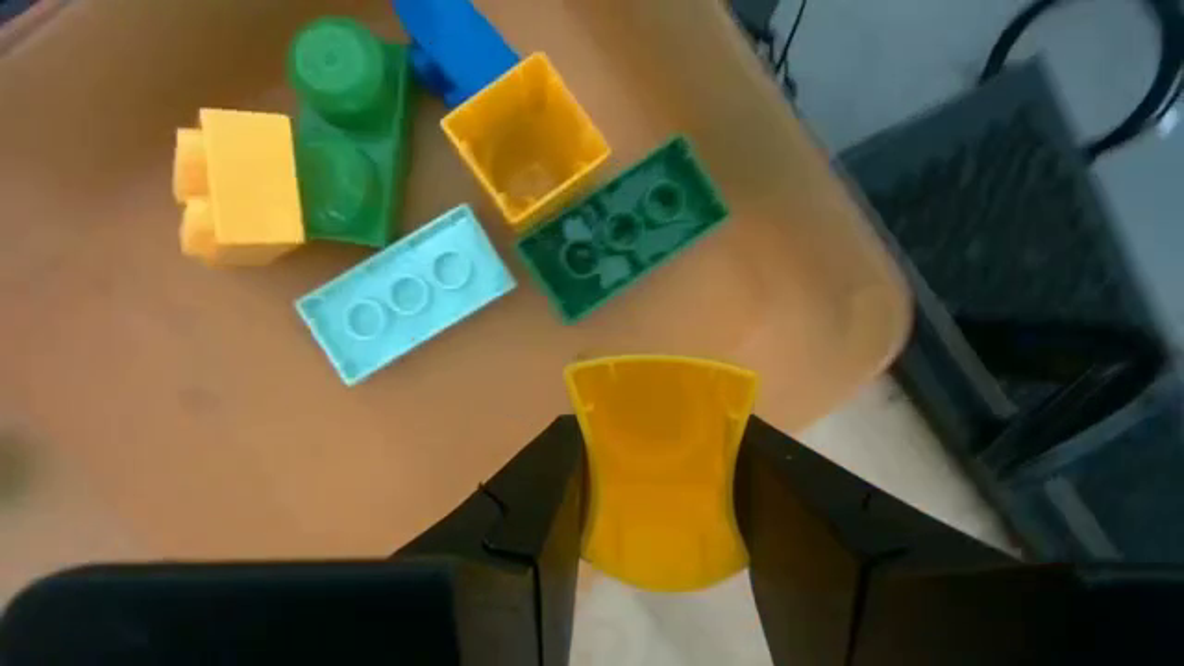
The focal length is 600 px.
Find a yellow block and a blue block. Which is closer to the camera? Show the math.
Yellow block: at (663, 406), depth ≈ 9.1 cm
Blue block: at (433, 278), depth ≈ 19.1 cm
Compare the depths: 9.1 < 19.1
Closer: yellow block
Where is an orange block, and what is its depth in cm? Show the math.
Location: (235, 191)
Opposite edges: (174, 194), (295, 179)
Apparent size = √((295 - 174)² + (194 - 179)²) = 122 px
Physical size ≈ 3.2 cm
Distance from the camera = focal length · physical size / apparent size = 600 · 3.2 / 122 = 15.7 cm
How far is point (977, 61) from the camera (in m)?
1.074
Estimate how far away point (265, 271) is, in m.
0.203
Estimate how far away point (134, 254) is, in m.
0.199
